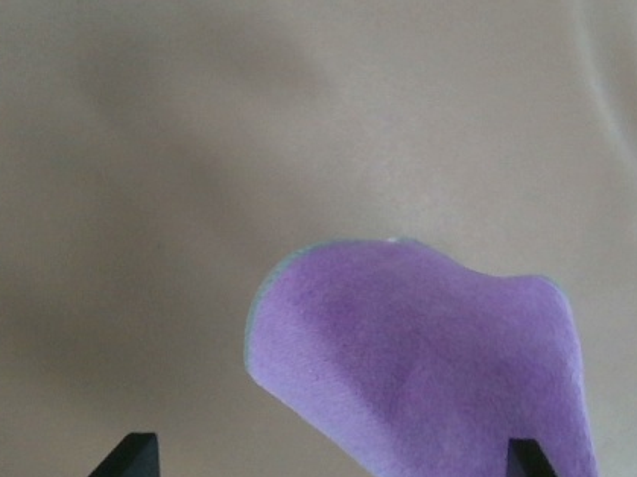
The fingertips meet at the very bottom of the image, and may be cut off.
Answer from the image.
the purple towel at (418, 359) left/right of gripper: Right
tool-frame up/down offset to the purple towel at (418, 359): Up by 24 millimeters
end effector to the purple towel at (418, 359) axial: 27 millimeters
